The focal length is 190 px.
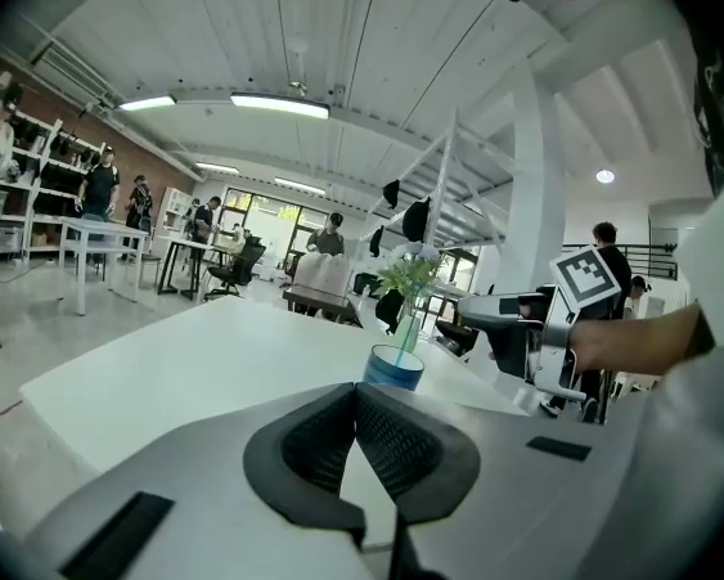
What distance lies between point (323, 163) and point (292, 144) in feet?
2.60

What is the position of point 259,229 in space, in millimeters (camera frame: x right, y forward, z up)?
(-2518, 4309, 1493)

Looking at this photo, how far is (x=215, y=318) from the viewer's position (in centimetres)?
39.7

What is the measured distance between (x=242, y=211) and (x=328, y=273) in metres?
3.72

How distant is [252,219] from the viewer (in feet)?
13.93

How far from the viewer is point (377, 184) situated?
4.17 m

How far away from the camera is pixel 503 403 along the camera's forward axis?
0.39 m

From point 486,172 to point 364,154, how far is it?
2.67m

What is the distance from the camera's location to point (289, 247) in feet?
14.81

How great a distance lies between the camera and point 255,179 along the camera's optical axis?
4.13m

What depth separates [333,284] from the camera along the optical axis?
7.672ft

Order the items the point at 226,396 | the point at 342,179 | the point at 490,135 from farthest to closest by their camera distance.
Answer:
the point at 342,179, the point at 490,135, the point at 226,396

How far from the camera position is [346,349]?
0.49 m

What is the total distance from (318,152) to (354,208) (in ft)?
5.33

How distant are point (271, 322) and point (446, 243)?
174.4 centimetres

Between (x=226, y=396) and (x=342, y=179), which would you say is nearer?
(x=226, y=396)

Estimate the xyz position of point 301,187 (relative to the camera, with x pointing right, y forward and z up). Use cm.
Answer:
(-145.0, 426.6, 250.5)

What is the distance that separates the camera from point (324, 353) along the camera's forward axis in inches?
16.89

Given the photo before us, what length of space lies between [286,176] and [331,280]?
11.664 ft

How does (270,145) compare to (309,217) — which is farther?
(309,217)

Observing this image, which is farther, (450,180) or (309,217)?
(309,217)

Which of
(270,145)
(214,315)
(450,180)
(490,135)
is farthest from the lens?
(270,145)

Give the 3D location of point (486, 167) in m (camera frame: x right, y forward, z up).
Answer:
(0.890, 1.118, 0.861)
